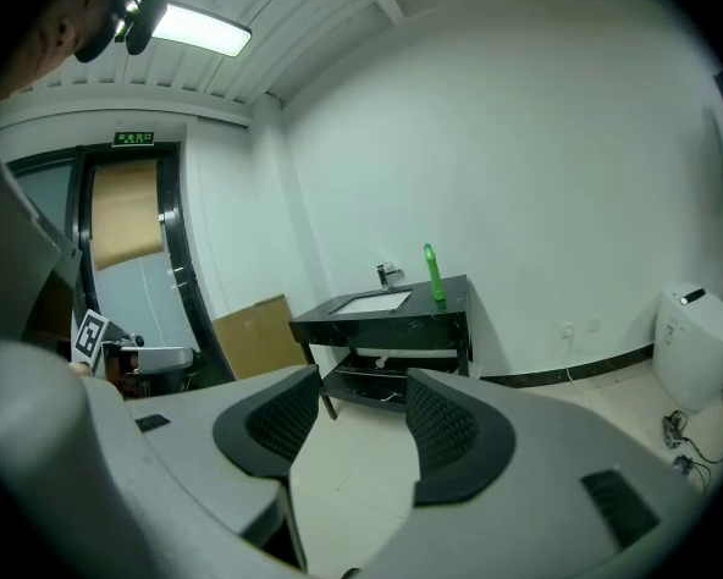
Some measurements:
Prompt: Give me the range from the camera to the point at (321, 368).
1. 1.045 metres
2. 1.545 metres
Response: 2

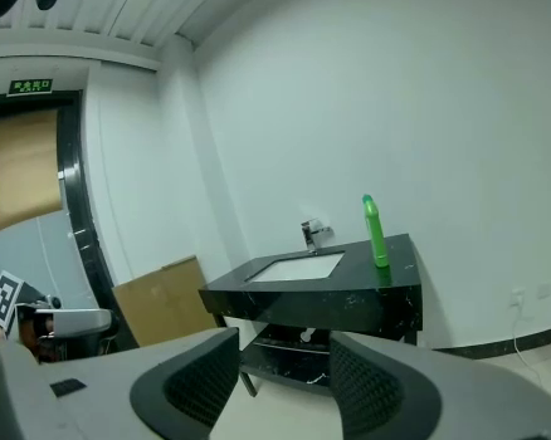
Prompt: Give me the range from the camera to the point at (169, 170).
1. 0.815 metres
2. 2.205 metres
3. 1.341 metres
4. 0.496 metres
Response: 3

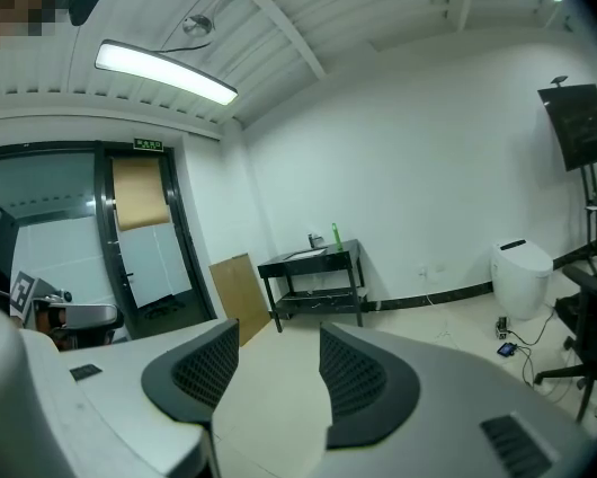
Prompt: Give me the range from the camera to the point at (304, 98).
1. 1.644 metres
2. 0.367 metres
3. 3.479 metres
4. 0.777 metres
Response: 1

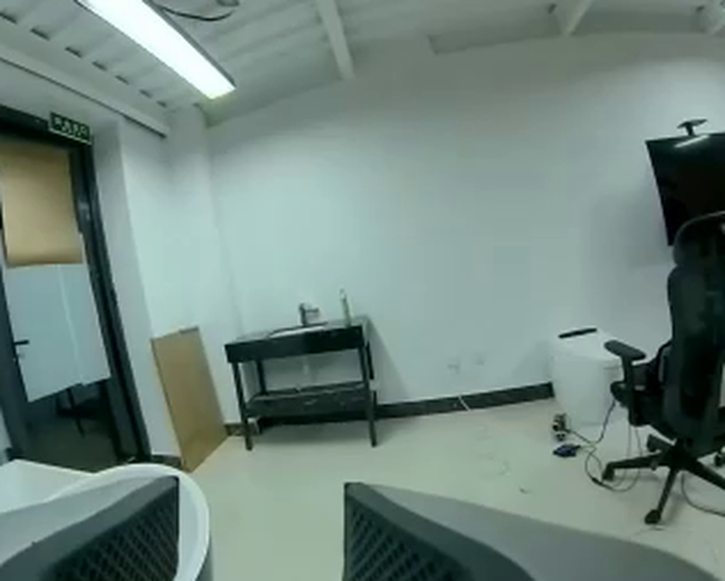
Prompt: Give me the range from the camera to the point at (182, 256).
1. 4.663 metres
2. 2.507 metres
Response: 2

